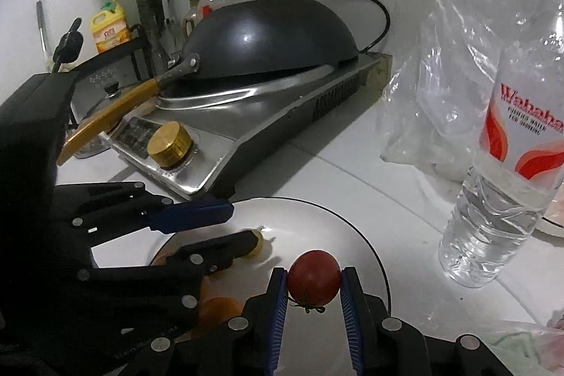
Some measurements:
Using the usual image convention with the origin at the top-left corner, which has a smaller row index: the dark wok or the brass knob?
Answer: the dark wok
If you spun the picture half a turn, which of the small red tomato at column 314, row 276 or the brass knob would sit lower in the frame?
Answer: the brass knob
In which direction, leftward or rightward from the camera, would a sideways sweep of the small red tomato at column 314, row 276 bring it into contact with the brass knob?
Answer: leftward
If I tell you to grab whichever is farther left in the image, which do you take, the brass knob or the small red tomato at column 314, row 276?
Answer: the brass knob
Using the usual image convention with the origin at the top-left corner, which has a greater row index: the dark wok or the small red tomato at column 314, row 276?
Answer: the small red tomato
